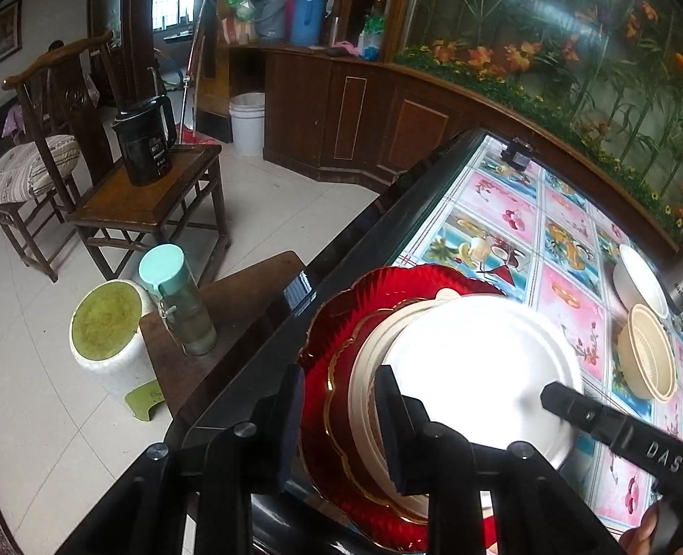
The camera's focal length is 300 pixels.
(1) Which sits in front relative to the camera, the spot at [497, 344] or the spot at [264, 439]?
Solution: The spot at [264, 439]
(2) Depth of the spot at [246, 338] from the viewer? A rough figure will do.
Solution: 0.23 meters
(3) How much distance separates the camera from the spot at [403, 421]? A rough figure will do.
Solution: 0.08 meters
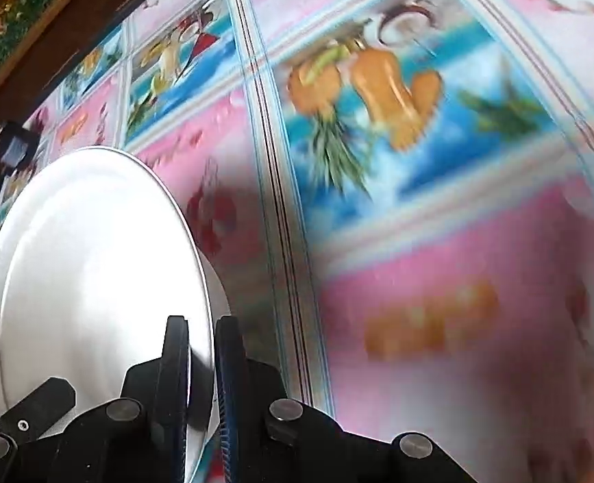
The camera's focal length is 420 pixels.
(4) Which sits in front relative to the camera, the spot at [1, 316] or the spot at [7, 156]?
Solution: The spot at [1, 316]
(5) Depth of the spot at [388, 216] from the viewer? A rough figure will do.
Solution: 0.17 meters
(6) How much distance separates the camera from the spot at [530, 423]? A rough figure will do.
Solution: 0.12 meters
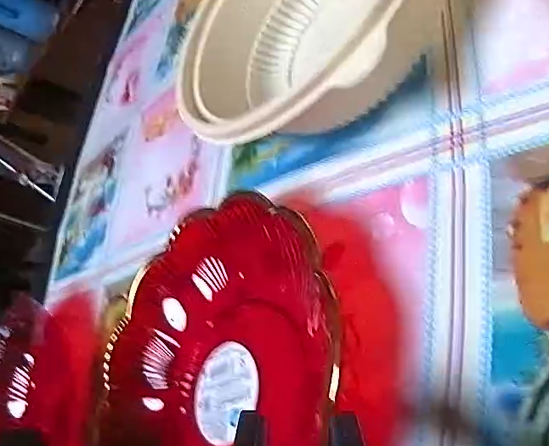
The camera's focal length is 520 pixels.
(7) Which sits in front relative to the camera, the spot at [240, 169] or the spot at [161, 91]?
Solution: The spot at [240, 169]
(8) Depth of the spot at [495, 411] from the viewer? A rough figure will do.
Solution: 0.12 meters
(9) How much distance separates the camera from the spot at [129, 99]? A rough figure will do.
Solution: 0.46 meters
